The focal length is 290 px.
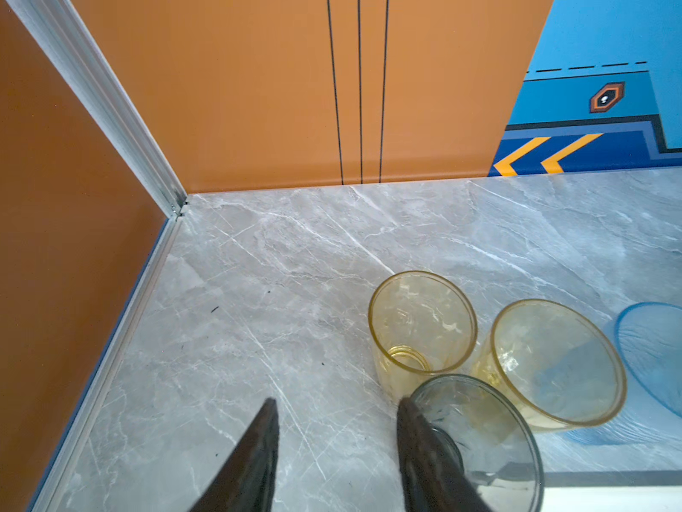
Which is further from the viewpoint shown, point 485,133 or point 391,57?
point 485,133

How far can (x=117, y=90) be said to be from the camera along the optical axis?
42.4cm

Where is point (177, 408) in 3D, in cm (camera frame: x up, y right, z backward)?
(-16.5, -19.1, -33.6)

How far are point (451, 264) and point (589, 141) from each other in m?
0.34

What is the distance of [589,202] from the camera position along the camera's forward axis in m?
0.46

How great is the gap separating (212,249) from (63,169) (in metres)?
0.21

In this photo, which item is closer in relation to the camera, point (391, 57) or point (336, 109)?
point (391, 57)

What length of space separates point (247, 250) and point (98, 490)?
0.30m

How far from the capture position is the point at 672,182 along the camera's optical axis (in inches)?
18.74

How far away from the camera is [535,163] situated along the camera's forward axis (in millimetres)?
524

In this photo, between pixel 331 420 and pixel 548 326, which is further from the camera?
pixel 331 420

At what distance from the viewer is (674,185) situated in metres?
0.47

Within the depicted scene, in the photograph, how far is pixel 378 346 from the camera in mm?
215

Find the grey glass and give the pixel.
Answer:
(484, 443)

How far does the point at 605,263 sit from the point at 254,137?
22.05 inches

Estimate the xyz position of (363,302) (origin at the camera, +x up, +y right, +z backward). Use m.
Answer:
(-0.059, 0.031, -0.394)

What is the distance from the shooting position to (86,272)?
0.40m

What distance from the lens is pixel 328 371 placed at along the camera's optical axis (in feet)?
1.14
